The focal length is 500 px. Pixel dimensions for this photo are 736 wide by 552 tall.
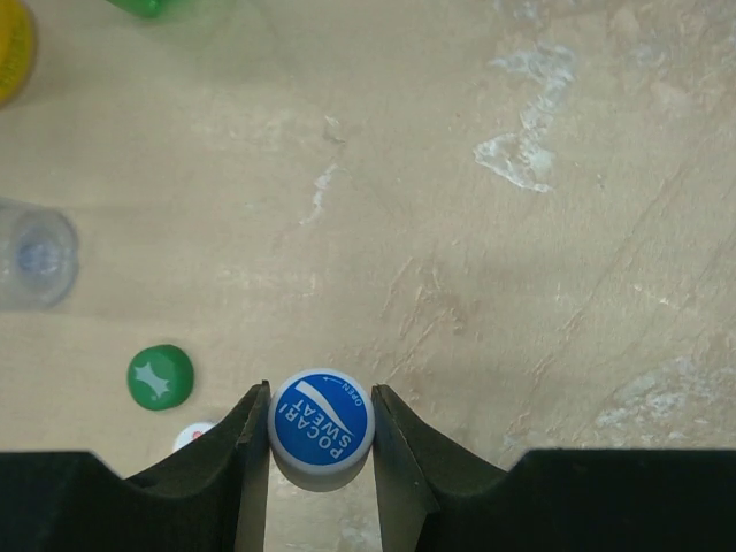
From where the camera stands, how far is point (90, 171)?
0.804ft

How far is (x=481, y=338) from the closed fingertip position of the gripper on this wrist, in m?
0.083

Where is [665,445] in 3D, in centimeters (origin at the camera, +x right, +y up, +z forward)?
(10.8, -6.2, 18.9)

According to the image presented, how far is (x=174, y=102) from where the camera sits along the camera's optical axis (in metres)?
0.237

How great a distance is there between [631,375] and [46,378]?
270mm

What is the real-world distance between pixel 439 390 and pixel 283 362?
0.225 feet

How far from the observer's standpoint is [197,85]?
23.5 centimetres

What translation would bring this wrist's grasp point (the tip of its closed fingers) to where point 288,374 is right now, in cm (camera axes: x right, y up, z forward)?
(-2.2, -0.6, 7.3)

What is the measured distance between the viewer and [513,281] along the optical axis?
0.662 ft

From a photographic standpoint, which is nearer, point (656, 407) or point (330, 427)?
point (330, 427)

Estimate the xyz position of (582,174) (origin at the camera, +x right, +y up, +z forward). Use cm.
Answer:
(8.2, 3.9, 19.9)

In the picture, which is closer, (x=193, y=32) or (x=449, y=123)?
(x=449, y=123)

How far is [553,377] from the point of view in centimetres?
19.7

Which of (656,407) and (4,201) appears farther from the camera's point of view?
(4,201)

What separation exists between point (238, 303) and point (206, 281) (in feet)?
0.064

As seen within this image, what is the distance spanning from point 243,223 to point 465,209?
0.099m

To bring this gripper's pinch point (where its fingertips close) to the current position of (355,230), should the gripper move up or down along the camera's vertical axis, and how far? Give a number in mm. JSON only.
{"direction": "up", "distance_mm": 57}

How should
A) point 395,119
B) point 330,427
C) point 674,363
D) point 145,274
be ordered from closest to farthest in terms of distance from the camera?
point 330,427 → point 674,363 → point 395,119 → point 145,274

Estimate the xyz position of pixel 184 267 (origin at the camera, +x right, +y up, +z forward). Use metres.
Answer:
(-0.087, 0.004, 0.231)

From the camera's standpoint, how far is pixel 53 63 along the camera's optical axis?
25.4 cm

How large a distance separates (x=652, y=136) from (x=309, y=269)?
14.3 centimetres

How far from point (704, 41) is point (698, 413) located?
13.6 cm

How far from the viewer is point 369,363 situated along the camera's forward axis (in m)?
0.211

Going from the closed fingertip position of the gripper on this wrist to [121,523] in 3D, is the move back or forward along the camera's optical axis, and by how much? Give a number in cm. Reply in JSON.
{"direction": "back", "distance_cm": 10.9}

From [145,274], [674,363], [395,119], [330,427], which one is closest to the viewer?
[330,427]

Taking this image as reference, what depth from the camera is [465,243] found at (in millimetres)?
206

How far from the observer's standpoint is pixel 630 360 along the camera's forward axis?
19.2 cm
